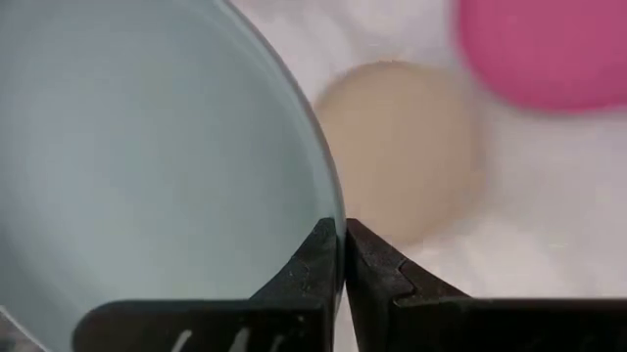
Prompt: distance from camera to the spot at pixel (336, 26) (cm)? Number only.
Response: 39.3

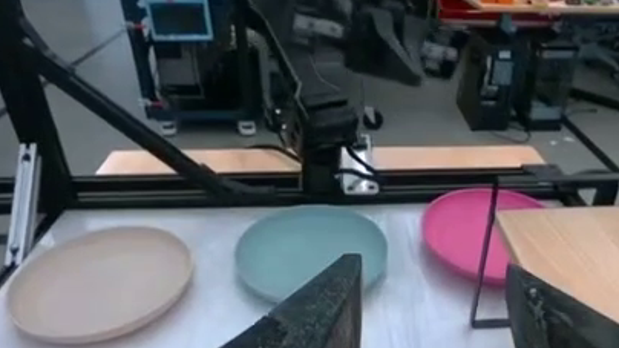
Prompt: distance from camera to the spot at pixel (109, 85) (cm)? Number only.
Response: 341.3

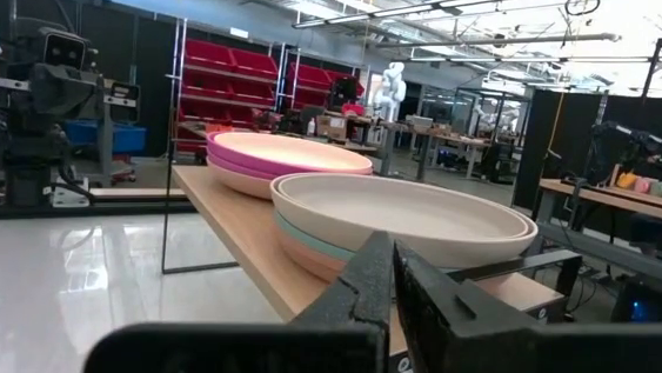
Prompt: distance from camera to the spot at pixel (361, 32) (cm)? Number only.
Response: 515.4

